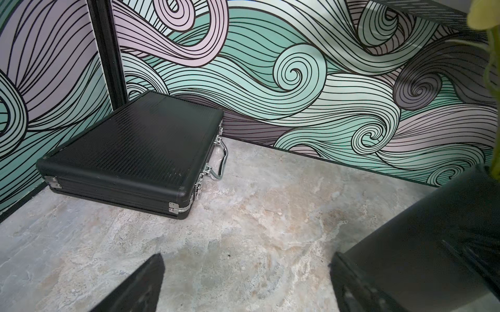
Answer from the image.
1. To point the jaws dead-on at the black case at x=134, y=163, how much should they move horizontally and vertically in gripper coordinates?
Left by 7.0 in / down by 1.7 in.
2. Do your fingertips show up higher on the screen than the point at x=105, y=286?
Yes.
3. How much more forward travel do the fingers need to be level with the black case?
7.3 in.
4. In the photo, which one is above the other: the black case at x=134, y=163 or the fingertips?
The black case at x=134, y=163.
